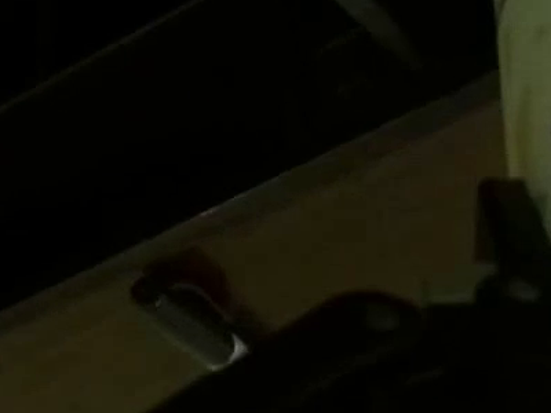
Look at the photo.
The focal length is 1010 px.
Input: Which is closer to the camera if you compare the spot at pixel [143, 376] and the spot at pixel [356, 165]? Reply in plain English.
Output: That's the spot at pixel [356, 165].
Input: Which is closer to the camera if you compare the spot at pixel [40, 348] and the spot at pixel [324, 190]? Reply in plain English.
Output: That's the spot at pixel [324, 190].
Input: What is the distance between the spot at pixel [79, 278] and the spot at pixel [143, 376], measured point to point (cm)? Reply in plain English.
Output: Close to 7.4 cm.
